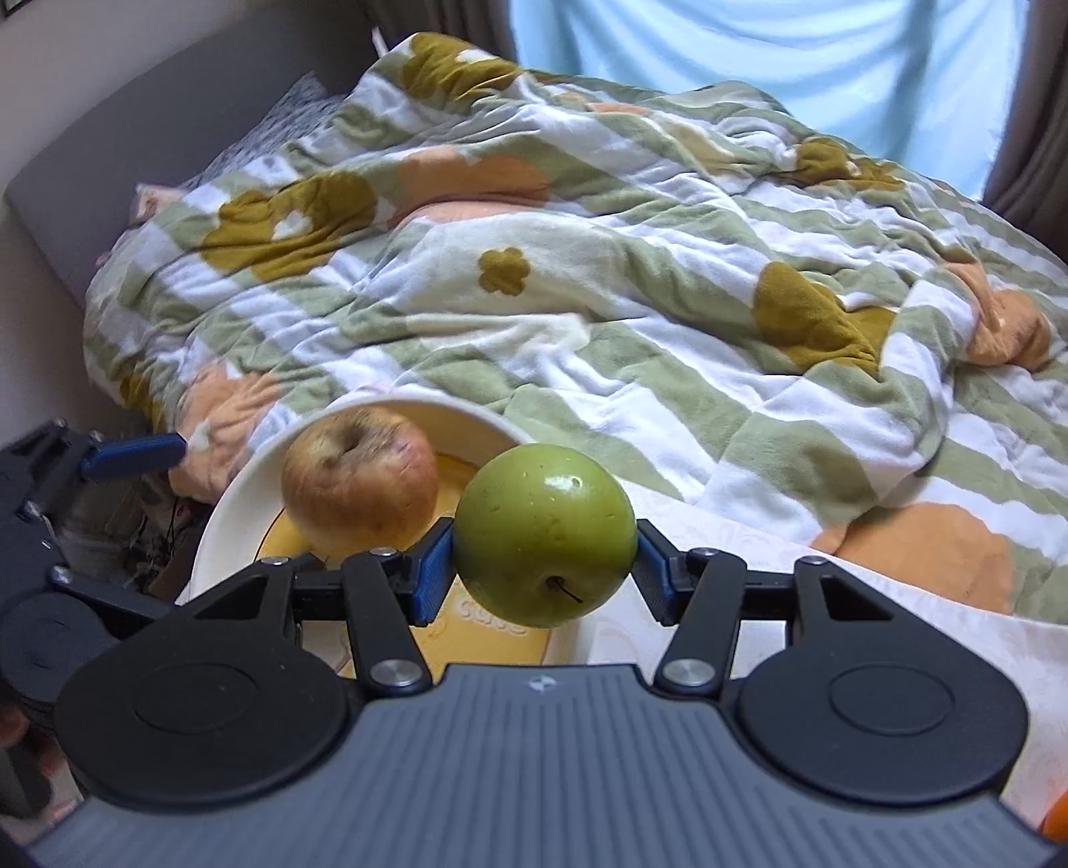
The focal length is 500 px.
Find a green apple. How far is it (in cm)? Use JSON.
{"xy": [545, 533], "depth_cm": 11.2}
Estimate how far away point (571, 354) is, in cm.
52.8
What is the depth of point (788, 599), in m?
0.083
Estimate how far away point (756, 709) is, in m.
0.047
